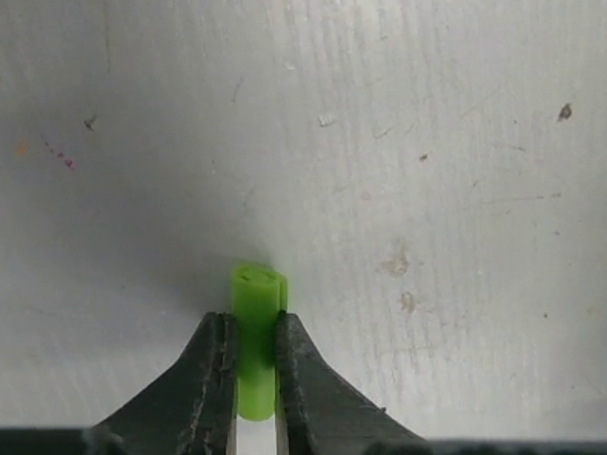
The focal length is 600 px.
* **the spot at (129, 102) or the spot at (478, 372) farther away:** The spot at (478, 372)
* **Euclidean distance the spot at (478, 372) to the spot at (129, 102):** 122 millimeters
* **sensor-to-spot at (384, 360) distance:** 169 millimeters
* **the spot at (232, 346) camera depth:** 120 millimeters
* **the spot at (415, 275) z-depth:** 159 millimeters
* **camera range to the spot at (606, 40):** 143 millimeters
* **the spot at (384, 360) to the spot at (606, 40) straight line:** 95 millimeters
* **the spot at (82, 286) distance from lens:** 143 millimeters
